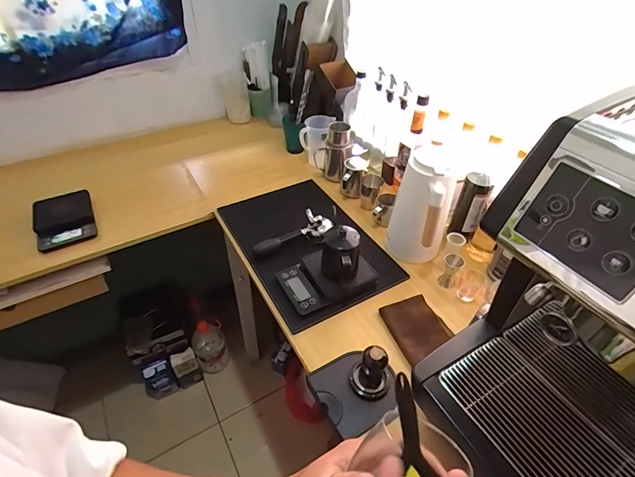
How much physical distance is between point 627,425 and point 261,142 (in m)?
1.156

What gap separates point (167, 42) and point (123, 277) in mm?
878

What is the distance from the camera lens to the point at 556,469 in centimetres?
42.9

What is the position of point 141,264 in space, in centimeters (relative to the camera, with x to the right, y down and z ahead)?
(-68.3, 10.1, 138.4)

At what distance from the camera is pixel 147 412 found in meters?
1.468

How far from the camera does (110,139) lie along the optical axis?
123.4 cm

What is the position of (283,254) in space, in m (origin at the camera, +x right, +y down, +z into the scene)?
(-0.080, 0.038, 0.848)

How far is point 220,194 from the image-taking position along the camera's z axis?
1.037 meters

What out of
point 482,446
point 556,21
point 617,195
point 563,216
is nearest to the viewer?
point 617,195

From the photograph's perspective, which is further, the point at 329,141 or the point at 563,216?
the point at 329,141

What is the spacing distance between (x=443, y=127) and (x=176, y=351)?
1293 mm

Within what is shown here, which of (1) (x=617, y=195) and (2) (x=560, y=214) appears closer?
(1) (x=617, y=195)

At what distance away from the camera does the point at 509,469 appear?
1.411 ft

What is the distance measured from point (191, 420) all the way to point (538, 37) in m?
1.722

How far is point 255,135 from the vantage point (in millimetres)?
1315

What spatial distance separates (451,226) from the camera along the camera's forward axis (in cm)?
89.3

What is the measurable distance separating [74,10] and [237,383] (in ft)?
4.826

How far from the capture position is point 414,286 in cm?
81.2

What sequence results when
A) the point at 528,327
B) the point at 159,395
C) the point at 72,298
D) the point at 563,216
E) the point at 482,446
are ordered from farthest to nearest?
1. the point at 159,395
2. the point at 72,298
3. the point at 528,327
4. the point at 482,446
5. the point at 563,216

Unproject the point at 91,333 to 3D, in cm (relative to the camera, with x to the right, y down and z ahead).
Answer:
(-89.2, 37.6, 140.9)

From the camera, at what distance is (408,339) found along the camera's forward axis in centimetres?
67.6

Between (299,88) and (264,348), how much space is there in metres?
1.127
